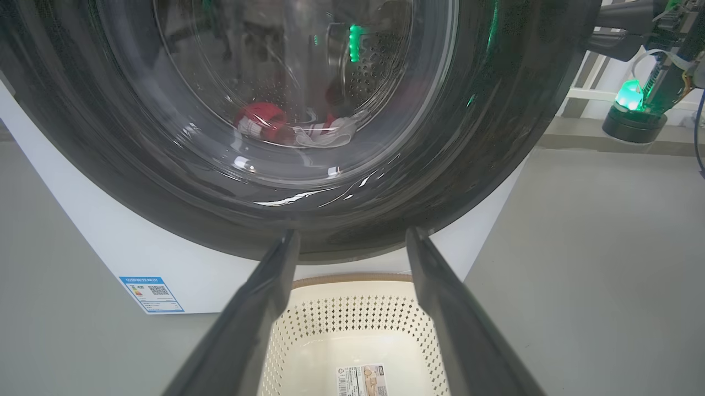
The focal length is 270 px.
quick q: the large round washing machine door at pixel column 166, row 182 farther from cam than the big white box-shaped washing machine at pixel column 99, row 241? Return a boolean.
False
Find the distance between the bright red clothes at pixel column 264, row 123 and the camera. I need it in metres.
That's 0.381 m.
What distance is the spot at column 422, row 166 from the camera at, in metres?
The spot at column 422, row 166 sits about 0.297 m away.
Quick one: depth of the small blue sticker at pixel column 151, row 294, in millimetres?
Roughly 464 mm from the viewpoint.
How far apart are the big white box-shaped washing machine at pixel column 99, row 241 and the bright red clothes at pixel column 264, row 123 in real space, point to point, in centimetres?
Looks like 29.6 cm.
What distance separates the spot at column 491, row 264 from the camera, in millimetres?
It's roughly 684 mm from the lens.
